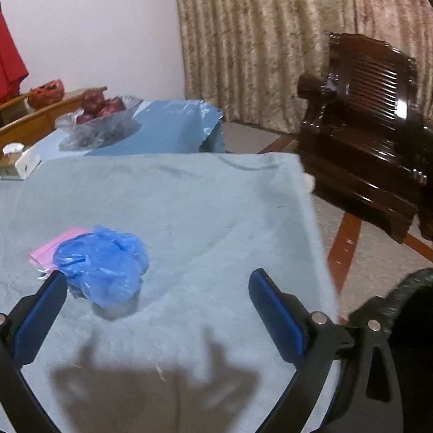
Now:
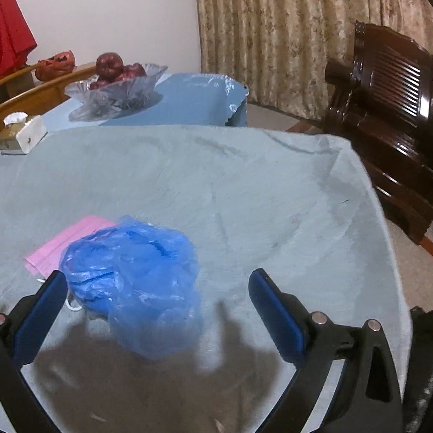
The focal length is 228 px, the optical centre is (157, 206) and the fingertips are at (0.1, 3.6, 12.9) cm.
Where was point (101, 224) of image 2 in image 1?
[81, 231]
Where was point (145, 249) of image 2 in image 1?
[108, 244]
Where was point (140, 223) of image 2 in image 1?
[107, 230]
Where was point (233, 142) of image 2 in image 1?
[189, 166]
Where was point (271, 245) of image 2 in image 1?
[208, 243]
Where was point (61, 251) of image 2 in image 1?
[54, 249]
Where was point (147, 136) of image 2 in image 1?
[121, 164]
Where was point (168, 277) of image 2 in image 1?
[121, 261]
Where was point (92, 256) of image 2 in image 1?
[73, 248]
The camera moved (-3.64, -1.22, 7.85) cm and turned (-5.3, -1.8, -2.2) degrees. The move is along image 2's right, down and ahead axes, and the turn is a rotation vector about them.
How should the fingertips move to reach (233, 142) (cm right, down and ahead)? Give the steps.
Match in image 1: (189, 166)
Lens distortion: too large to triangulate
Depth by eye ≈ 29.4 cm
Right of the camera ≈ 10.5 cm
Down from the camera ≈ -8.8 cm
From the fingertips = (right, down, depth) - fingertips = (10.5, -8.8, 29.4) - (0.1, 3.6, 12.9) = (10.4, -12.4, 16.5) cm
Between the fingers? no
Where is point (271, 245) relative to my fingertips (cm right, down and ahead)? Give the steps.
Match in image 1: (208, 243)
Lens distortion: too large to triangulate
Depth by eye ≈ 18.4 cm
Right of the camera ≈ 10.2 cm
Down from the camera ≈ 3.5 cm
From the fingertips = (right, down, depth) - fingertips = (10.2, 3.5, 18.4) - (0.1, 3.6, 12.9) = (10.1, -0.1, 5.5) cm
Between the fingers? no
